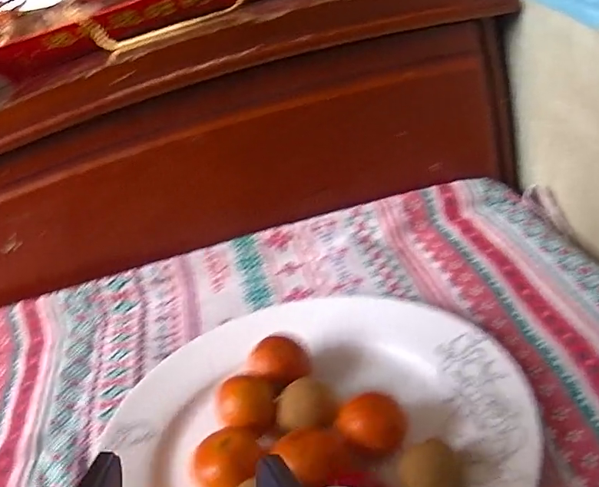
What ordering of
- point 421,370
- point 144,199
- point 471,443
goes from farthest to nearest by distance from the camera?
point 144,199 → point 421,370 → point 471,443

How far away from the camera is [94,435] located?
0.28m

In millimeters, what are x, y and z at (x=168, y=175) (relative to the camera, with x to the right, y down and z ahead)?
(-88, -47, 383)

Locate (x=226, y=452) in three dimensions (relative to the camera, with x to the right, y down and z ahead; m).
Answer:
(-0.029, 0.085, 0.222)

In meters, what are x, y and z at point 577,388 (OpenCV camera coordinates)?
(0.134, 0.061, 0.242)

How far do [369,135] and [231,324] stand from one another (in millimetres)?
167

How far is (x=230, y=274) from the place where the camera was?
0.39 meters

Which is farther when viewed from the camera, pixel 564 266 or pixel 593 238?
pixel 593 238

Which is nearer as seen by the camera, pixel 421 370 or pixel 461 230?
pixel 421 370

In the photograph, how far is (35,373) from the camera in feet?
1.13

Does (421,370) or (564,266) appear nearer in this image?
(421,370)

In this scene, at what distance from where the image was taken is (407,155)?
0.41 m

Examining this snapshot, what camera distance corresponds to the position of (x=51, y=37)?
1.691 feet

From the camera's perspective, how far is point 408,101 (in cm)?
39.0

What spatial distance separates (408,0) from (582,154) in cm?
14.6

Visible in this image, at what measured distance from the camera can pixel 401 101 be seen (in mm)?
389

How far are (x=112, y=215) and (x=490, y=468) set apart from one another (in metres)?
0.30

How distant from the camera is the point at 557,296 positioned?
0.30m

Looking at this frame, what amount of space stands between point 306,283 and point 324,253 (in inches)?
1.23

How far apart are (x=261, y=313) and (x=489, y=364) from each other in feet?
0.44

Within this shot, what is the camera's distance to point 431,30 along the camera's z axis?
0.37 metres

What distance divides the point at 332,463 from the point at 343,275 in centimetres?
17.0

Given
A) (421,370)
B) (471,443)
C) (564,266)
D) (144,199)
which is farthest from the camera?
(144,199)
